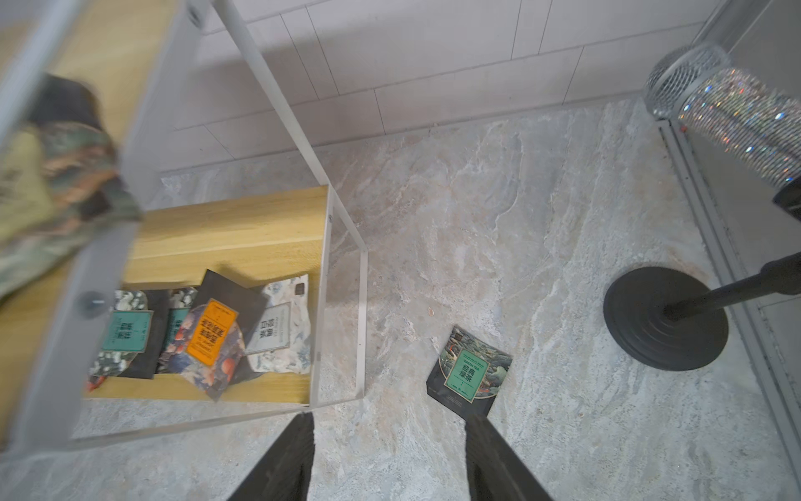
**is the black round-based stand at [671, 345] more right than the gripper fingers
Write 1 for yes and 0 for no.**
1

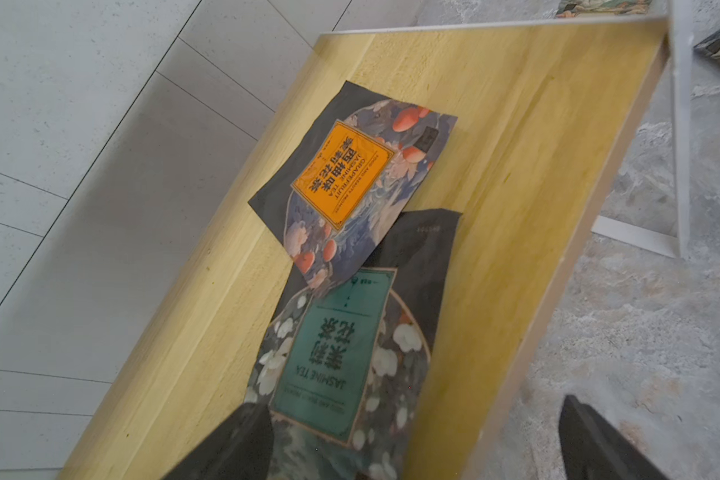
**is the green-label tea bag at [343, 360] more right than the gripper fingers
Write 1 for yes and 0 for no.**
0

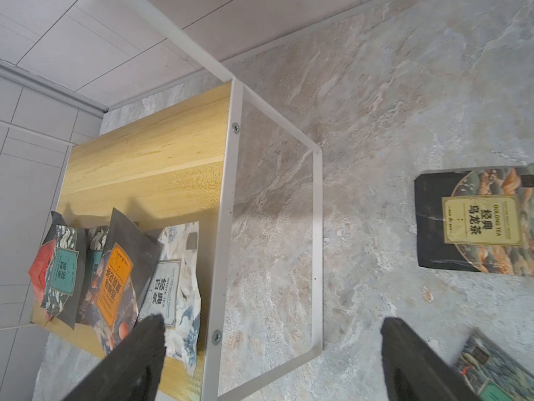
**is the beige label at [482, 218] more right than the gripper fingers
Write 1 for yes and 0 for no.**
1

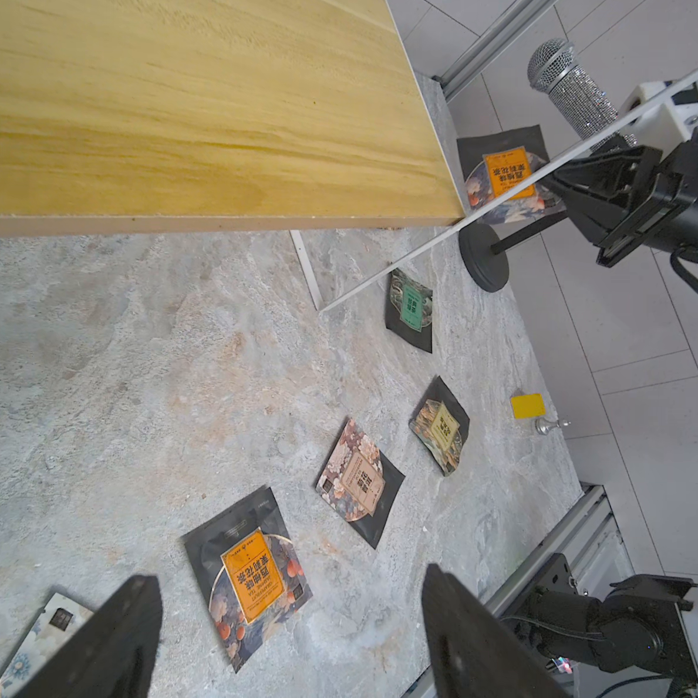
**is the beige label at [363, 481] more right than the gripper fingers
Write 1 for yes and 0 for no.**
1

